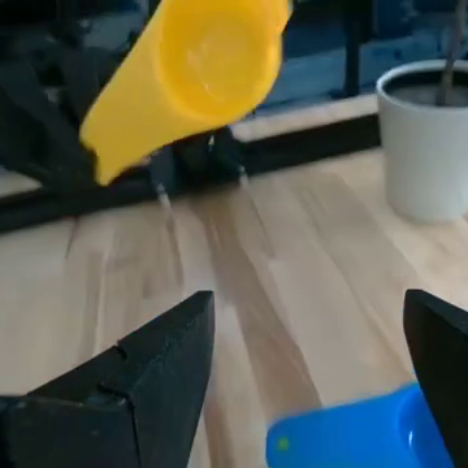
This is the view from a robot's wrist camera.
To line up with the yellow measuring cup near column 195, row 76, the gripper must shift left.
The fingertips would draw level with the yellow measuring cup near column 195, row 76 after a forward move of 3 inches.
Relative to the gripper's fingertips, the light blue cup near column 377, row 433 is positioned 2 inches to the right, 5 inches down and 3 inches forward.
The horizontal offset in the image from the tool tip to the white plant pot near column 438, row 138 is 6 inches to the right.
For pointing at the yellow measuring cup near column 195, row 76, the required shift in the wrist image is up.
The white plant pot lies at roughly 15 inches from the camera.
